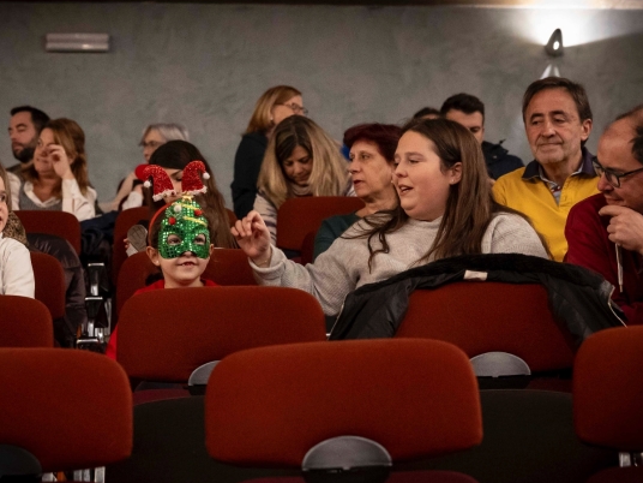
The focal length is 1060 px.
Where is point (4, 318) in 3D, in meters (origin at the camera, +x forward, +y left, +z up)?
(2.33, 0.71, -0.17)

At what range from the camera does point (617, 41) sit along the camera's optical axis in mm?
7193

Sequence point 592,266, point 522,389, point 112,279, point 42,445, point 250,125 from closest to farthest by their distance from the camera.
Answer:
point 42,445, point 522,389, point 592,266, point 112,279, point 250,125

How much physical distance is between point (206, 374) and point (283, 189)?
230 centimetres

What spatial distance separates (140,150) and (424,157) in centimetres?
434

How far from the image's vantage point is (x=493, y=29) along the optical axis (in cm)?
714

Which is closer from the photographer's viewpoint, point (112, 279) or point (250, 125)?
point (112, 279)

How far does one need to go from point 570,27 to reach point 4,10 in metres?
3.77

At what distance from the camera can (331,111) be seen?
7104 mm

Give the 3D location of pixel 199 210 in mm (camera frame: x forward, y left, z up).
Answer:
(3047, 353, 89)

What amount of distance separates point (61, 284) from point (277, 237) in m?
1.19

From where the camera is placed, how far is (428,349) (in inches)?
69.5

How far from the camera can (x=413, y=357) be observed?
1.76m

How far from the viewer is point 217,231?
12.1ft

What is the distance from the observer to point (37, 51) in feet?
22.6

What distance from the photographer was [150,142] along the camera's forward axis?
216 inches

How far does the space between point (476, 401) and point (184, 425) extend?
2.41 ft

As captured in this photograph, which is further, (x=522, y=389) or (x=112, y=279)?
(x=112, y=279)

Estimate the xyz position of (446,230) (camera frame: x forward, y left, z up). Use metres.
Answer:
(2.85, -0.34, 0.03)

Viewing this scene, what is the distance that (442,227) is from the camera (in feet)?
9.38

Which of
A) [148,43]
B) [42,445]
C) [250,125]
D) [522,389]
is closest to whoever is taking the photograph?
[42,445]

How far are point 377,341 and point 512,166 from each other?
3.50 m

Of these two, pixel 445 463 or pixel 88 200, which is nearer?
pixel 445 463
